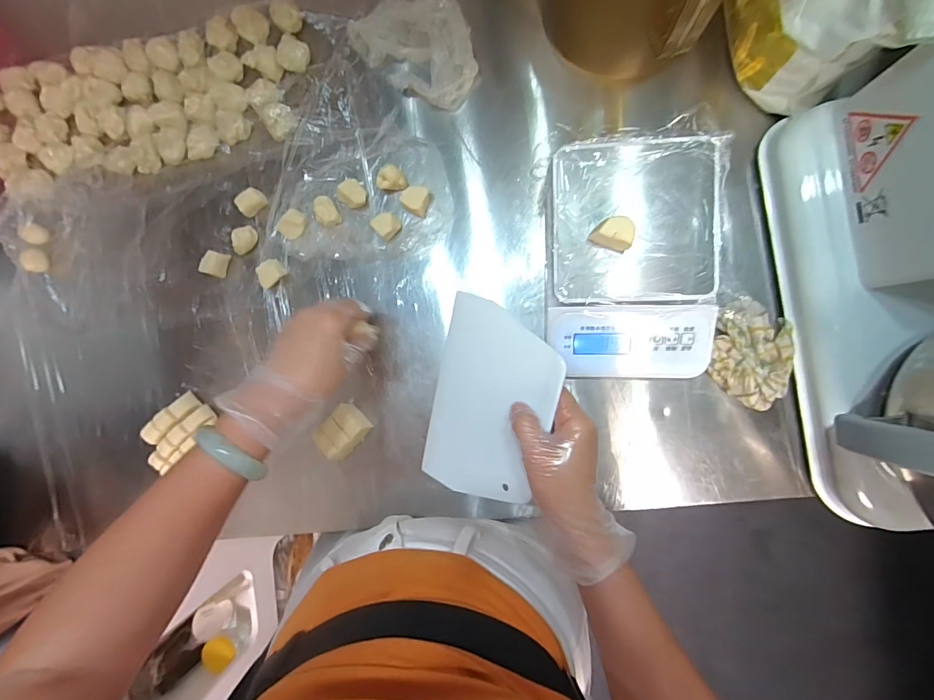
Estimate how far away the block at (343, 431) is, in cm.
48.7
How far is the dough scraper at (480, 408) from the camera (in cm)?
39.4
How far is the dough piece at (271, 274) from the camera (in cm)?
49.4
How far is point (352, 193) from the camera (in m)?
0.462
